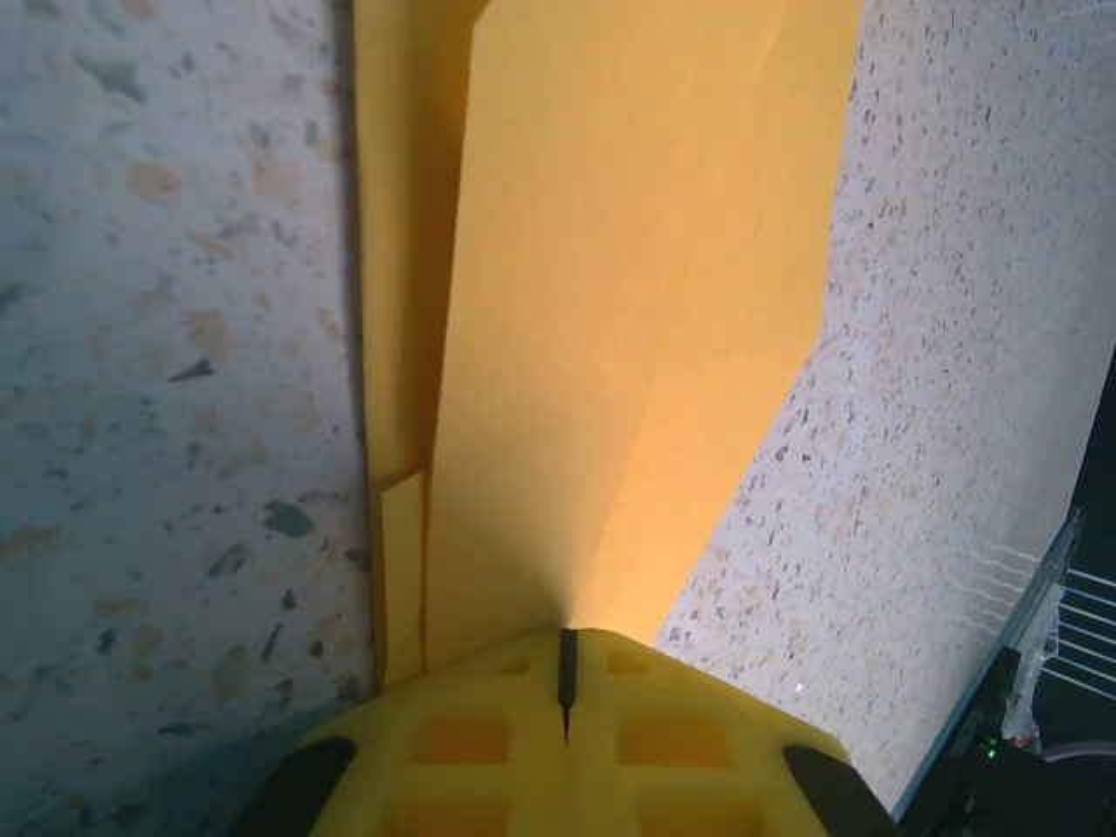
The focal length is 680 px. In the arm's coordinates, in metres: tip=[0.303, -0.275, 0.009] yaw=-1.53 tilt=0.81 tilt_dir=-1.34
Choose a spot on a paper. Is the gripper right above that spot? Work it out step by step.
Paper: pixel (646, 297)
Spot straight below the gripper: (551, 656)
Gap right in the picture ≈ 0.015 m
Gap up in the picture ≈ 0.048 m
Picture right, in the arm's axes = (cos(yaw), sin(yaw)) = (cos(-1.53), sin(-1.53)) = (0.041, -0.999)
Picture up, in the arm's axes = (-sin(yaw), cos(yaw)) = (0.999, 0.041)
Move = gap right * picture right + gap up * picture up = 0.015 * (0.041, -0.999) + 0.048 * (0.999, 0.041) = (0.049, -0.013) m
Target = tip + move = (0.303, -0.275) + (0.049, -0.013) = (0.352, -0.288) m
Distance to move = sqrt(0.049^2 + (-0.013)^2) = 0.051 m
Lined up (within 0.02 m)? 0.051 >= 0.02, so no
